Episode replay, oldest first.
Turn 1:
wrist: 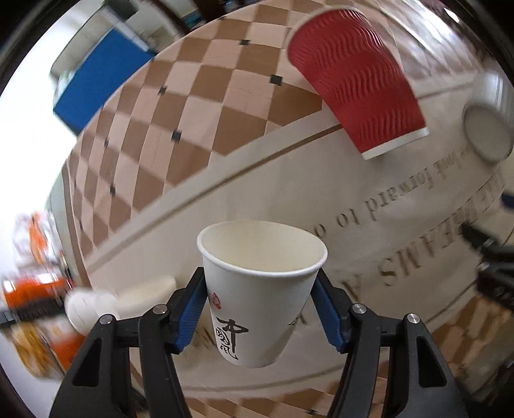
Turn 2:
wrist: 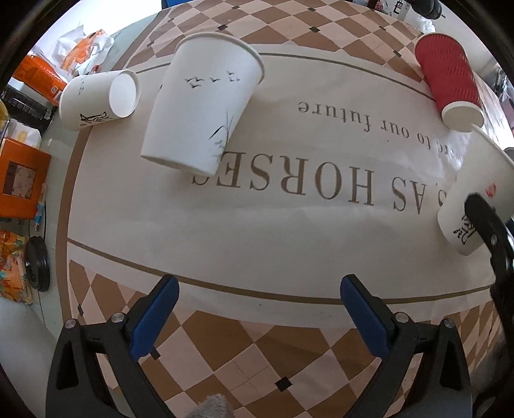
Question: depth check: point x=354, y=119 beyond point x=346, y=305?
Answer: Yes.

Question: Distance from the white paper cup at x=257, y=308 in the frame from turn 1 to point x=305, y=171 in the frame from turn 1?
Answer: The Euclidean distance from point x=305, y=171 in the frame from turn 1 to the white paper cup at x=257, y=308 in the frame from turn 1 measures 12.6 cm.

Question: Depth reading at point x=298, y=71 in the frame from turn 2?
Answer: The camera sees point x=298, y=71 in the frame from turn 2 at a depth of 15.2 cm.

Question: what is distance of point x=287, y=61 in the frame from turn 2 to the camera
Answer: Relative to the camera, point x=287, y=61 in the frame from turn 2 sits at a depth of 15.4 cm.

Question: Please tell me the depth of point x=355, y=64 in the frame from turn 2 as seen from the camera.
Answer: The distance from the camera to point x=355, y=64 in the frame from turn 2 is 14.8 cm.

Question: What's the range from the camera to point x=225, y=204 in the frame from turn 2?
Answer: Point x=225, y=204 in the frame from turn 2 lies at roughly 14.3 cm from the camera.

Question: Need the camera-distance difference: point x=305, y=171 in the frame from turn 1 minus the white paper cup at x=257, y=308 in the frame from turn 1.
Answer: The difference in camera distance, point x=305, y=171 in the frame from turn 1 minus the white paper cup at x=257, y=308 in the frame from turn 1, is 8.7 cm.

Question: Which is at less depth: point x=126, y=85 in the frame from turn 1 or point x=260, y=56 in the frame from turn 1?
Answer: Of point x=260, y=56 in the frame from turn 1 and point x=126, y=85 in the frame from turn 1, the one nearer the lens is point x=260, y=56 in the frame from turn 1.

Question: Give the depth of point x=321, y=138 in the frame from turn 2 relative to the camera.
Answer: Point x=321, y=138 in the frame from turn 2 has a depth from the camera of 14.3 cm.

